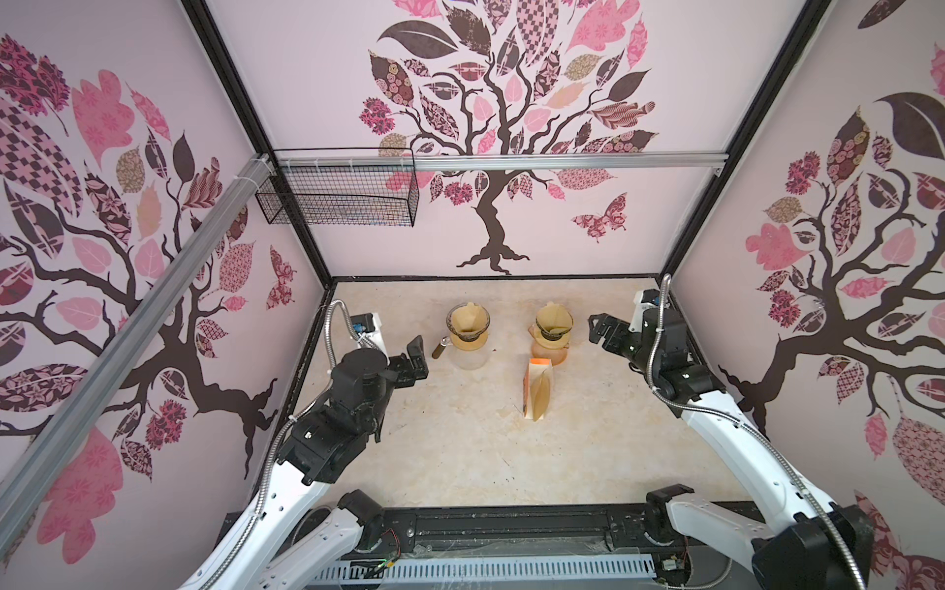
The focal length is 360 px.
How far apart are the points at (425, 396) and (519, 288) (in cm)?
49.0
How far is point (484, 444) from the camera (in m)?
0.87
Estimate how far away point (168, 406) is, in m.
0.64
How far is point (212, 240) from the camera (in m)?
0.70
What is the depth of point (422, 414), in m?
0.92
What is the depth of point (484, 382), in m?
0.99
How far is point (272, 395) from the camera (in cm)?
94.8
